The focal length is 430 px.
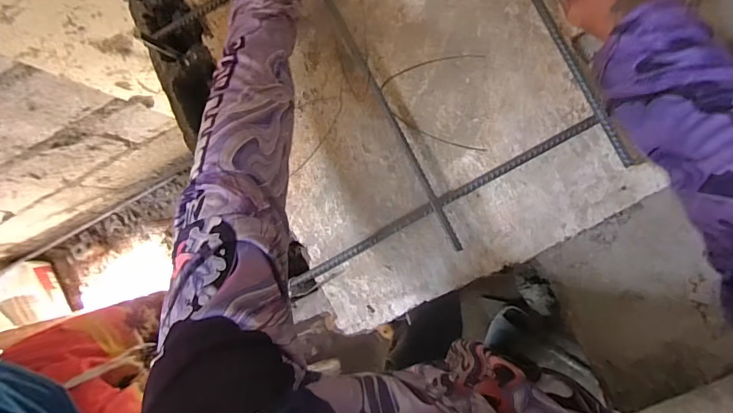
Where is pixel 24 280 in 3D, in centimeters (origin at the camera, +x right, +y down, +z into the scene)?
(-106.9, 23.0, 135.3)

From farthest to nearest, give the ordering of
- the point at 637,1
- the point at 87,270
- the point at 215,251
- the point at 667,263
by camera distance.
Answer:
the point at 87,270
the point at 667,263
the point at 637,1
the point at 215,251

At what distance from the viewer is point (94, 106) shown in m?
0.871

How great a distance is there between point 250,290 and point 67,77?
0.660 meters

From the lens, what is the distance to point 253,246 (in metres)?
0.324

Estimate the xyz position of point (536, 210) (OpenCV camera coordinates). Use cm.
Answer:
(19.7, 0.4, 50.1)

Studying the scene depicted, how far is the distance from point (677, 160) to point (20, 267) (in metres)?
1.677

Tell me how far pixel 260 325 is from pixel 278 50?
0.294m

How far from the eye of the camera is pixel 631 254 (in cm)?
49.3

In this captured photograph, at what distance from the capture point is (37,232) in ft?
4.204

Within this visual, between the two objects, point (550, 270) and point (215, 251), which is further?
point (550, 270)

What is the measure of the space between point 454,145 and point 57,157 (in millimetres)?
934

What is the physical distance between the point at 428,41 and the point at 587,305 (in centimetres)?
36.1

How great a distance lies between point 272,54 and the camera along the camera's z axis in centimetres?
44.2

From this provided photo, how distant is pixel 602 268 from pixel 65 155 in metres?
1.098

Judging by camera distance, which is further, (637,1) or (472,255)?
(472,255)

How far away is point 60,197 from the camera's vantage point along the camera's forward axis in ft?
3.802

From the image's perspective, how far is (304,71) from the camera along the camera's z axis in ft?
1.784

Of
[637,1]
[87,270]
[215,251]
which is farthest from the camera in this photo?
[87,270]

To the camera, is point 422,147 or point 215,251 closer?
point 215,251

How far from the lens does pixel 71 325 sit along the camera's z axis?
75.9cm

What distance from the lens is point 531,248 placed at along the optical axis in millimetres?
504

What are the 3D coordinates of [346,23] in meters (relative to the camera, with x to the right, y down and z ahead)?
(-0.024, -0.223, 0.529)
